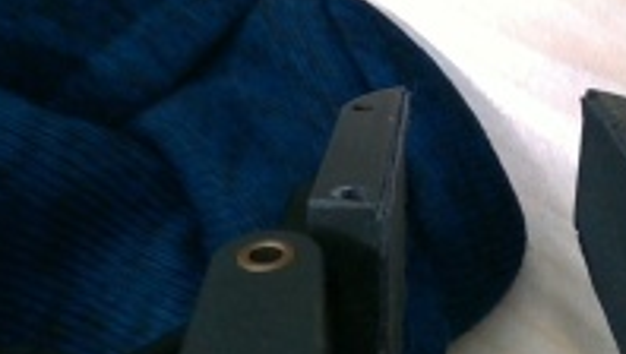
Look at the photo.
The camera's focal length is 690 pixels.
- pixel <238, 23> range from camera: 14.2 centimetres
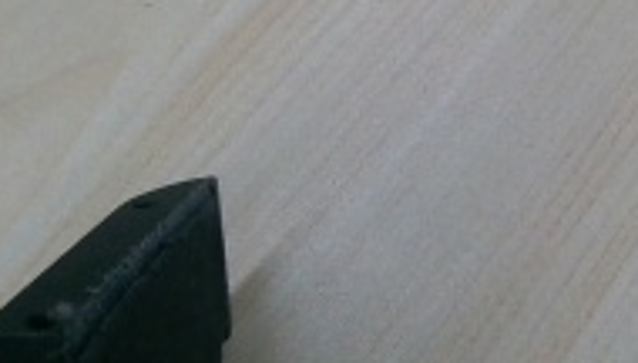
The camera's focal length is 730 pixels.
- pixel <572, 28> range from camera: 12.2 centimetres
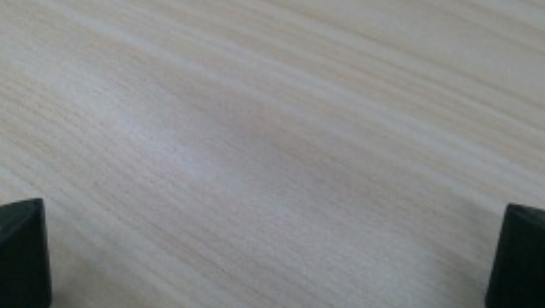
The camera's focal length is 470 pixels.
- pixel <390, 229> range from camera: 10.9 centimetres
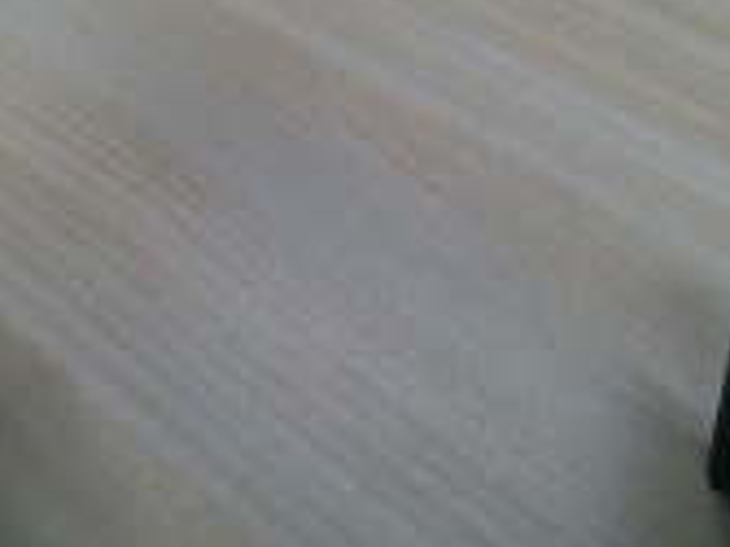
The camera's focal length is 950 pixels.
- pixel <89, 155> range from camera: 11.7 centimetres
